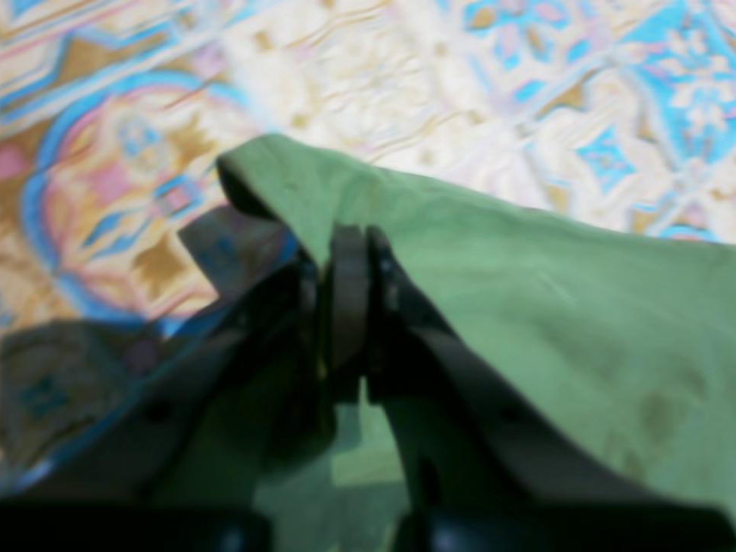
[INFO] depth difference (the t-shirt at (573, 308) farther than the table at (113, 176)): 0.041 metres
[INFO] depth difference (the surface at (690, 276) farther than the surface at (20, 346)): 0.081 metres
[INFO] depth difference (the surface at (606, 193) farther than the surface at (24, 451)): 0.091 metres
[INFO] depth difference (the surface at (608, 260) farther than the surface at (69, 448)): 0.066 metres
